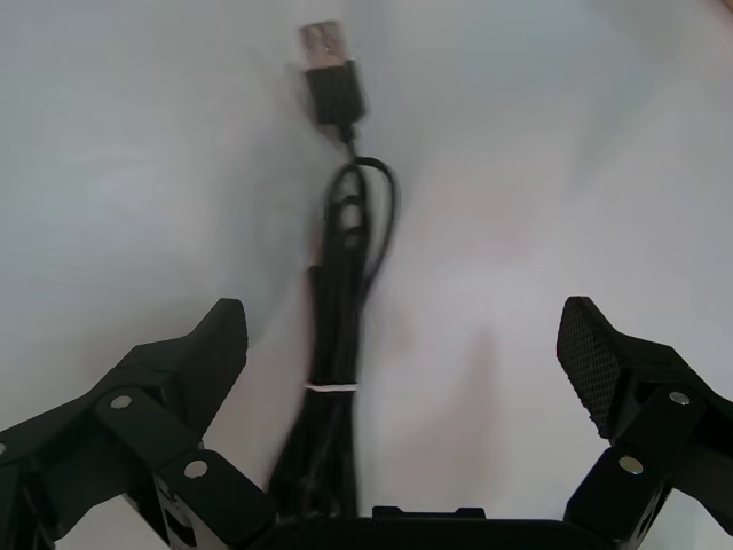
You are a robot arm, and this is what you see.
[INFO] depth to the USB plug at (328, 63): 19 cm
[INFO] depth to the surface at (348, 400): 19 cm
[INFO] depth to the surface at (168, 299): 18 cm
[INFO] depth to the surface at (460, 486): 21 cm
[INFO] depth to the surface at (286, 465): 18 cm
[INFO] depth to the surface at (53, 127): 17 cm
